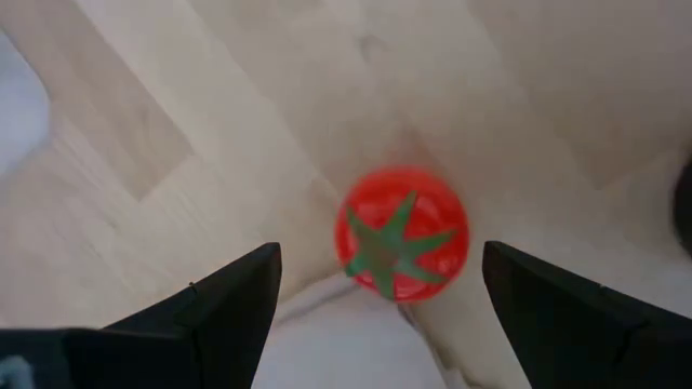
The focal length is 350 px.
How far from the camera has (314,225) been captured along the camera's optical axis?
0.177 m

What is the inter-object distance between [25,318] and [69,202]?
0.094 meters

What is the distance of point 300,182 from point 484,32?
105mm

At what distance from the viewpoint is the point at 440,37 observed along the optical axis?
0.482 feet

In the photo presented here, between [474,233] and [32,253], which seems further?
[32,253]

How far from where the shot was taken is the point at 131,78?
0.563ft

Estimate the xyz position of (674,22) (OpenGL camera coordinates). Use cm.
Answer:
(12.6, 6.7, -13.4)

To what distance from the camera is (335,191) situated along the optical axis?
0.171 meters

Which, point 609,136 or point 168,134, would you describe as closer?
point 609,136

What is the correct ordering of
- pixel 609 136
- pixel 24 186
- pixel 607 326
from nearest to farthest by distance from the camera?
pixel 607 326
pixel 609 136
pixel 24 186

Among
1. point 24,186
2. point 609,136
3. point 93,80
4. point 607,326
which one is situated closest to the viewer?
point 607,326

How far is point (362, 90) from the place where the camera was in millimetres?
157

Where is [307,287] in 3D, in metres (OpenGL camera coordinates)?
(-0.021, -0.048, -0.182)

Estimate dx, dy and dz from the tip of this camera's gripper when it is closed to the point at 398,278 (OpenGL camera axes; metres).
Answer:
(0.008, -0.012, -0.020)

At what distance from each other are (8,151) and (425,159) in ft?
0.746

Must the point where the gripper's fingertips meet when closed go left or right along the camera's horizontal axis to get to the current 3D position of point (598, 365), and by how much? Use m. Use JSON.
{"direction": "right", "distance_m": 0.035}

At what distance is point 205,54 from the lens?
6.43 inches

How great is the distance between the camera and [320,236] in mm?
178

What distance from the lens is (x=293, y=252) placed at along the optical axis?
0.182m

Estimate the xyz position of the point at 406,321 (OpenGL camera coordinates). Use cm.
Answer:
(2.8, -6.0, -16.5)

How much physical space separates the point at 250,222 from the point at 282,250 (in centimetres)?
2.2

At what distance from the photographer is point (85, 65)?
17.3 centimetres

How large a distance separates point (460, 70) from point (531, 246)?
3.46 inches

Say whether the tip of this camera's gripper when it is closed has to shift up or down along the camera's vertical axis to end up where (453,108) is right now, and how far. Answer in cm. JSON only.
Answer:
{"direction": "up", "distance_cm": 5.7}

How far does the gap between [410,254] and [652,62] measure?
0.124 metres

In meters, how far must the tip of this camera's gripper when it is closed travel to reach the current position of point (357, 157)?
0.067

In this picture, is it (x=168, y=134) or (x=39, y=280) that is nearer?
(x=168, y=134)
